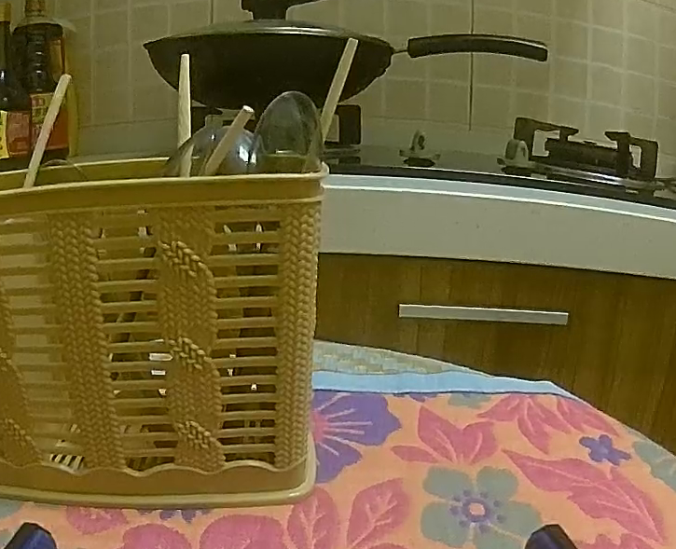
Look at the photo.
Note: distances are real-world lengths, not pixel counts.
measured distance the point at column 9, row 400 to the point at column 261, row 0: 63 cm
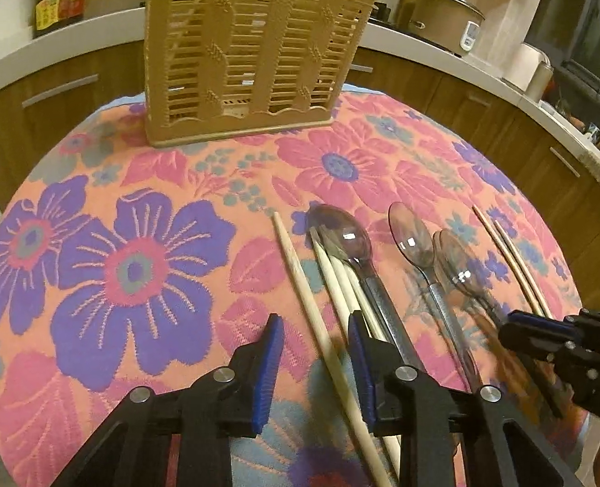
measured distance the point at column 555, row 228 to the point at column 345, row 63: 96 cm
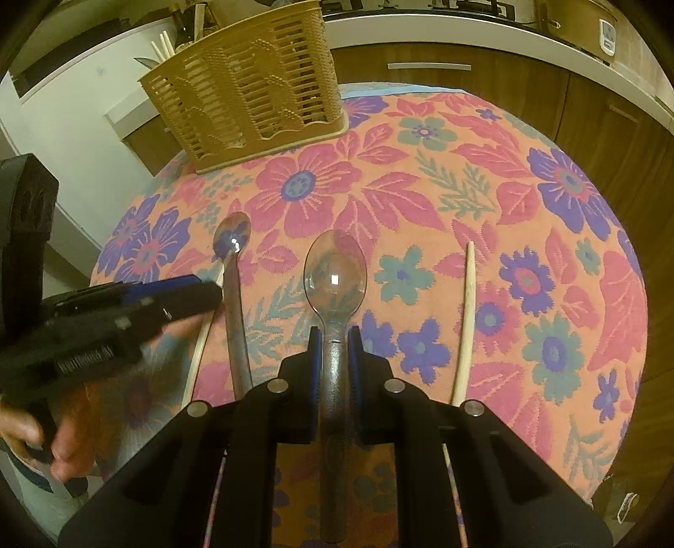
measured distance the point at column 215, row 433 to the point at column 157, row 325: 7 cm
